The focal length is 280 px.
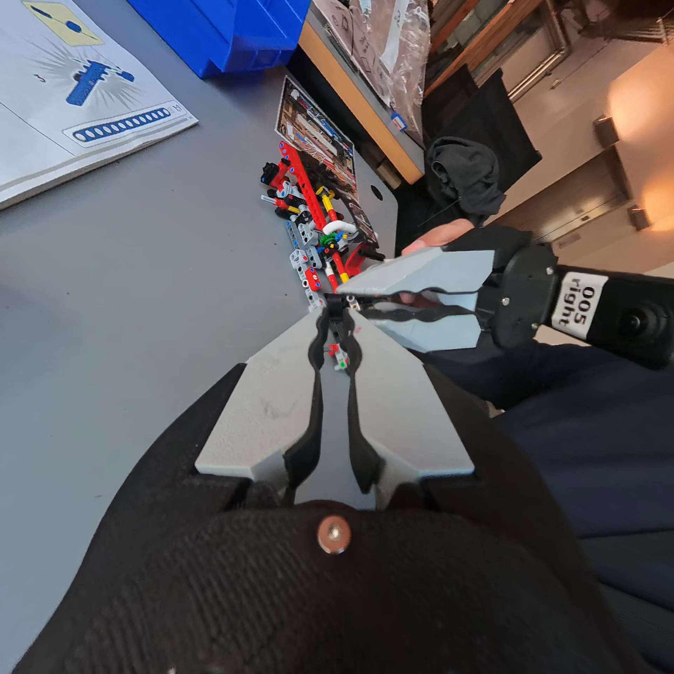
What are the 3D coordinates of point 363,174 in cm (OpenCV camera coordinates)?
(5.1, -31.3, 54.4)

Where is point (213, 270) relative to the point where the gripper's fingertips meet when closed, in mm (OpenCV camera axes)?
(-95, -37, 67)

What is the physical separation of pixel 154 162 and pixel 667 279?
0.338 meters

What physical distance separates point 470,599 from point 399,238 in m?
1.070

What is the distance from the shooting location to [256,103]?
37.0 cm

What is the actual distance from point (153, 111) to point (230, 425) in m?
0.299

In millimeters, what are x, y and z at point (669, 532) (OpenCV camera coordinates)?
(231, 136, 197)

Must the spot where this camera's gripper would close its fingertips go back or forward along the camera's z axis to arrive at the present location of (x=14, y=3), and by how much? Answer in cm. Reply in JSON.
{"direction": "forward", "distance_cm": 4.1}

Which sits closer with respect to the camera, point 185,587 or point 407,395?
point 185,587

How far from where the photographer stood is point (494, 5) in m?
4.498

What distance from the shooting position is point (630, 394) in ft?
0.883

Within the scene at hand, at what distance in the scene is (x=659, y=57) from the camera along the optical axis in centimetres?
376.6

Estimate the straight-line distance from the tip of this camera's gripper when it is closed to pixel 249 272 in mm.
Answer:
125

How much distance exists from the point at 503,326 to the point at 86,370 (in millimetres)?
248

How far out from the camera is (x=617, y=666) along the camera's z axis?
0.130 ft

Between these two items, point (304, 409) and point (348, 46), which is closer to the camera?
point (304, 409)

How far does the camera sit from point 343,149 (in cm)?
52.1

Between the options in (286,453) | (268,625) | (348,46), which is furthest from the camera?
(348,46)

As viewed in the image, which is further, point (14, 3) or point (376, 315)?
point (14, 3)

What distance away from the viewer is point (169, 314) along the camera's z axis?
18.3 centimetres

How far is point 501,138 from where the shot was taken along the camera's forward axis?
1.142 meters

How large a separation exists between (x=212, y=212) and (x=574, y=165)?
21.887ft

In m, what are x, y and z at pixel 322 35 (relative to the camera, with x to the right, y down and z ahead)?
(-0.025, -0.505, 0.474)

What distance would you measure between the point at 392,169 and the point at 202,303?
63.2 centimetres

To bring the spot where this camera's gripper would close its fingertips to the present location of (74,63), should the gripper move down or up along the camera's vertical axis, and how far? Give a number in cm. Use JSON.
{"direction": "up", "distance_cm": 18.5}

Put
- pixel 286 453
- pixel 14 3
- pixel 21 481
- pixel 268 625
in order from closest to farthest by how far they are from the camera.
pixel 268 625 < pixel 286 453 < pixel 21 481 < pixel 14 3

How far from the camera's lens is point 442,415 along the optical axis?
0.252 ft
